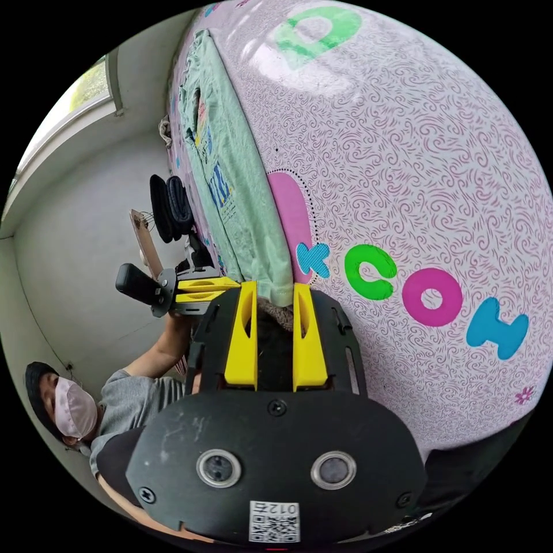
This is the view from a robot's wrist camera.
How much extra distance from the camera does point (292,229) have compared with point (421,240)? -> roughly 146 mm
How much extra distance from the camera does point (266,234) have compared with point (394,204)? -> roughly 183 mm
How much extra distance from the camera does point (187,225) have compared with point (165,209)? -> roughly 155 mm
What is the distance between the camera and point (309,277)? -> roughly 271 mm
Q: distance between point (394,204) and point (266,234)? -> roughly 223 mm
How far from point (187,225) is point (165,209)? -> roughly 232 mm
